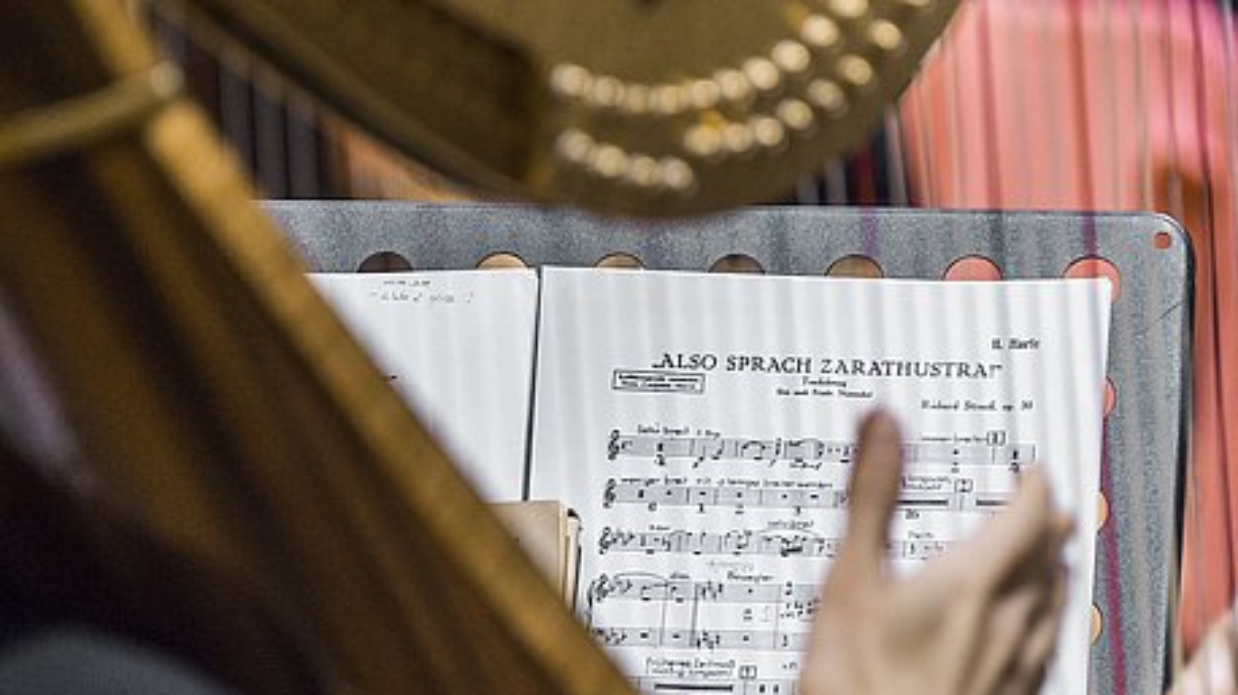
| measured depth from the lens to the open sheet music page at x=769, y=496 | 169 cm |
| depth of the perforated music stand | 171 cm |
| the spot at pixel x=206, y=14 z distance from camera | 129 cm |
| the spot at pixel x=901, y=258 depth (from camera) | 171 cm |
